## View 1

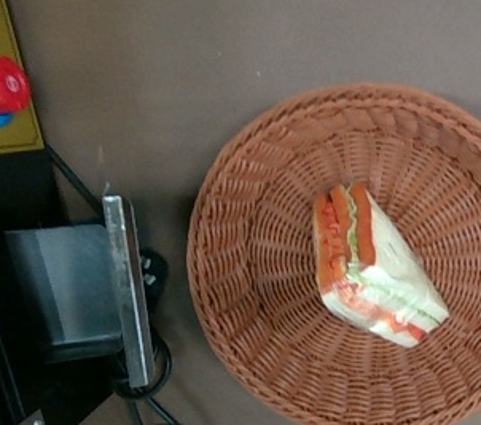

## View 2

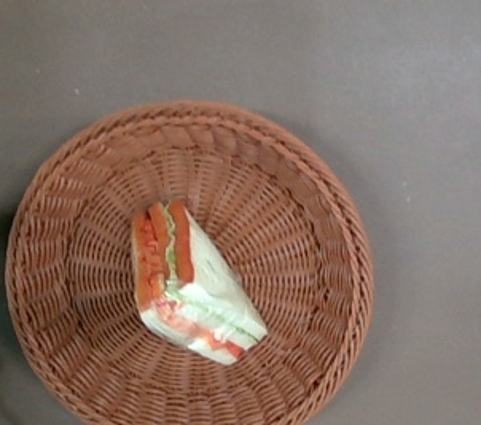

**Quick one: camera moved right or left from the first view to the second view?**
Right

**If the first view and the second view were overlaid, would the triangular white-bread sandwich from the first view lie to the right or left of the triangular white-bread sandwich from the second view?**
Right

